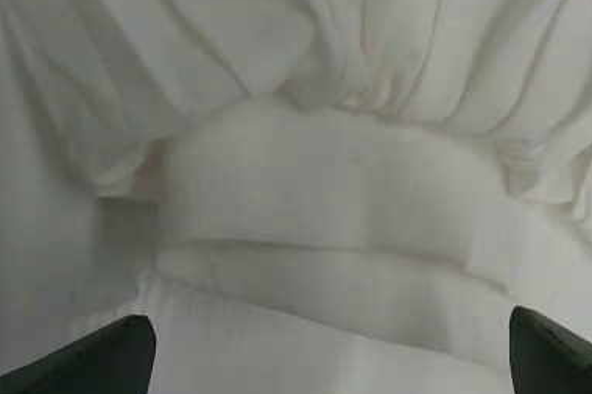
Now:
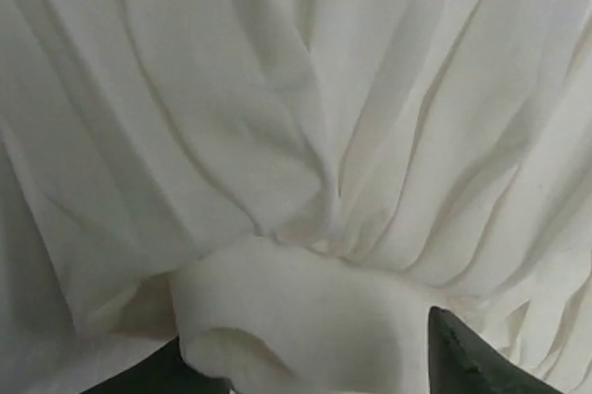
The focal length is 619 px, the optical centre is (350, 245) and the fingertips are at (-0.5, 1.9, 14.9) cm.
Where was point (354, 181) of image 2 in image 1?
[380, 19]
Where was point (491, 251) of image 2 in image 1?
[540, 87]
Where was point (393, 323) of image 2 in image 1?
[433, 182]
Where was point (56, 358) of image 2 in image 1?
[90, 214]
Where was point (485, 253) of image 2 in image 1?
[533, 90]
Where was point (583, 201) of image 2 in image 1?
out of view
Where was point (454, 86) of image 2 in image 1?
out of view
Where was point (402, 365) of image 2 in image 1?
[446, 225]
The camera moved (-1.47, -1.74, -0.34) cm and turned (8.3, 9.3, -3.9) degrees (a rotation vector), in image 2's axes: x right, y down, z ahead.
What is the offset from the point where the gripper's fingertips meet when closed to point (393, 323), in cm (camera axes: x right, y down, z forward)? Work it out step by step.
Match in image 1: (433, 182)
Lens distortion: small
With the camera's turn undone = (433, 182) rotated by (-8.3, -9.3, 3.9) degrees = (333, 274)
Parallax in x = 333 - 393 = -60 px
Pixels from centre = 333 - 350 = -17 px
Depth = (focal length × move right - pixels from centre × move ahead) / parallax = (619 × (-1.47) - (-17) × (-0.34)) / (-60) = (-909.93 - 5.78) / (-60) = -915.71 / (-60) = 15.3 cm
Right of the camera = (x - centre x) × depth / focal length = (393 - 350) × 15.3 / 619 = 1.1 cm
Down from the camera = (y - centre y) × depth / focal length = (323 - 245) × 15.3 / 619 = 1.9 cm
From the fingertips = (right, down, depth) - fingertips = (1.1, 1.9, 15.3) - (-0.5, 1.9, 14.9) = (1.6, 0.0, 0.4) cm
If I closed now, would that point be between the fingertips? yes
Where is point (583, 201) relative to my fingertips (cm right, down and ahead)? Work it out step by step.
Match in image 1: out of view, so can't triangulate
Depth by eye ≈ 18.1 cm
Right of the camera = (x - centre x) × depth / focal length = (583 - 350) × 18.1 / 619 = 6.8 cm
Down from the camera = (y - centre y) × depth / focal length = (201 - 245) × 18.1 / 619 = -1.3 cm
From the fingertips = (right, down, depth) - fingertips = (6.8, -1.3, 18.1) - (-0.5, 1.9, 14.9) = (7.3, -3.2, 3.2) cm
If I closed now, would that point be between the fingertips? no
